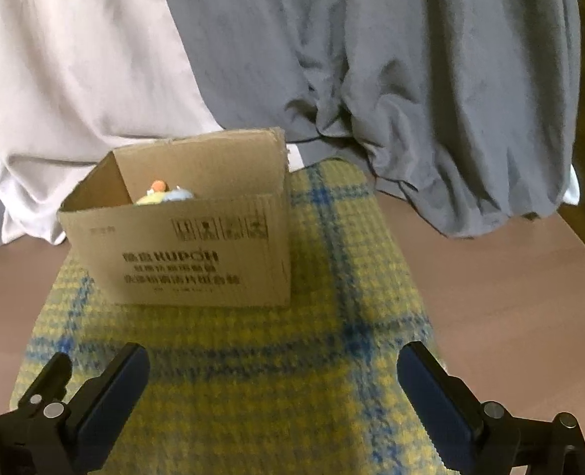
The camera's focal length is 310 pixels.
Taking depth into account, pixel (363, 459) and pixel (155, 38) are 62.6 centimeters apart.
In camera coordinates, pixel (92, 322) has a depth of 32.2 centimeters.
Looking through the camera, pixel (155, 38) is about 39.9 centimeters away.
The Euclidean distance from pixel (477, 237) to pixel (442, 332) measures 19.6 centimeters.
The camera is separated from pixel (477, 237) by 41.5 centimeters.
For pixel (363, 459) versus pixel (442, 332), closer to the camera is pixel (363, 459).
